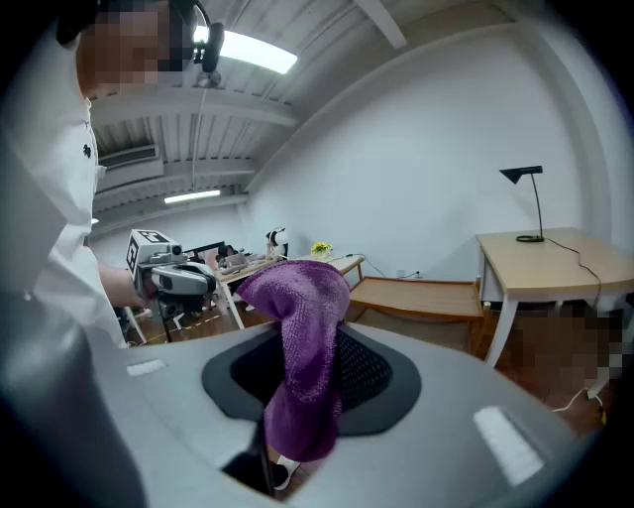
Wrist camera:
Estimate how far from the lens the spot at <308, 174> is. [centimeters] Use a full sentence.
In this image, the depth of the spot at <308, 174> is roughly 197.3 centimeters.

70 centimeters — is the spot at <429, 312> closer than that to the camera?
yes

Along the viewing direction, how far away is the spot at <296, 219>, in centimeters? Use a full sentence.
The camera sees the spot at <296, 219> at a depth of 250.8 centimeters.

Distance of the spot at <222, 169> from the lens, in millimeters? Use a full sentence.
Measured from the camera, the spot at <222, 169> is 2519 millimeters away.

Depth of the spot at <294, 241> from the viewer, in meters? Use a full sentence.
The z-distance from the camera to the spot at <294, 241> is 2.736 meters.

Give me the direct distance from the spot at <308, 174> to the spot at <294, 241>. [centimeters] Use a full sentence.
The 3D distance between the spot at <308, 174> and the spot at <294, 241> comes to 122.6 centimeters.

